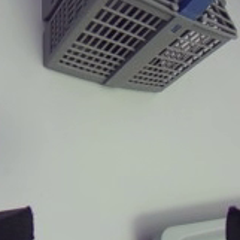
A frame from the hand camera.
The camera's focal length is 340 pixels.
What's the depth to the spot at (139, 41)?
About 28.7 centimetres
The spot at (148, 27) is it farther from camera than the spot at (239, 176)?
No
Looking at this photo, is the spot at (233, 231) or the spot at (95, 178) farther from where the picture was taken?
The spot at (95, 178)
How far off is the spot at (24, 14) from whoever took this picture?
About 33.0 centimetres
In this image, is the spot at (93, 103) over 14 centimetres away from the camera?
Yes
